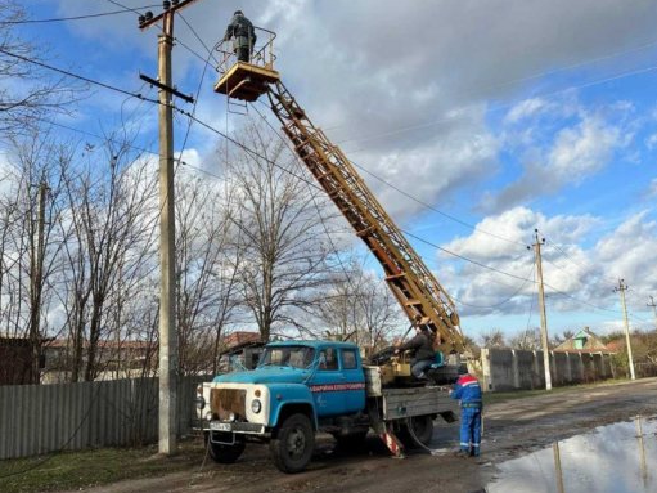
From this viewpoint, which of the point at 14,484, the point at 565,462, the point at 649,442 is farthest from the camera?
the point at 649,442

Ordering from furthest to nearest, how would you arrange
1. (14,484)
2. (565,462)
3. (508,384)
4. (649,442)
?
(508,384)
(649,442)
(565,462)
(14,484)

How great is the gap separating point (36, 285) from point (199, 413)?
5889 mm

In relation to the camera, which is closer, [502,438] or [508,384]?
[502,438]

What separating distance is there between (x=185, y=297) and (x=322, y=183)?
14.8ft

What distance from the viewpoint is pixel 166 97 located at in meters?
12.4

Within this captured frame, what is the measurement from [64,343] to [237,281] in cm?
517

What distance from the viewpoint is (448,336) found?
15281 millimetres

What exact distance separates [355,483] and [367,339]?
2425cm

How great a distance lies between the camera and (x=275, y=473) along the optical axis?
10241mm

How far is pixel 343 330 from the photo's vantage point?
3202cm

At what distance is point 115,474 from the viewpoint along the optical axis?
10.0 meters

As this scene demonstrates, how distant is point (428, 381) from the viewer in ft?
45.9

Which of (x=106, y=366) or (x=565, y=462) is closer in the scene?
(x=565, y=462)

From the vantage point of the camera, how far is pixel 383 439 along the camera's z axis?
1206 centimetres

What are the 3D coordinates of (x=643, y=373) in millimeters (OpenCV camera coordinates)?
(33964, 13737, 67825)

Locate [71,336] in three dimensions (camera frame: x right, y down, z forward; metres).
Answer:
(-6.02, 2.11, 14.20)

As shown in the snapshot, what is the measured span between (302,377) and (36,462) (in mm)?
5116

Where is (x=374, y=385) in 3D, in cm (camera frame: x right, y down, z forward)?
(90, 270, 1204)

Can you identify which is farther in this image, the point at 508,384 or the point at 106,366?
the point at 508,384

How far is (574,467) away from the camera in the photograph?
10519 mm

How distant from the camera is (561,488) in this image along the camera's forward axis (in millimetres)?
8971

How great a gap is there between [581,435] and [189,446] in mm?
9049
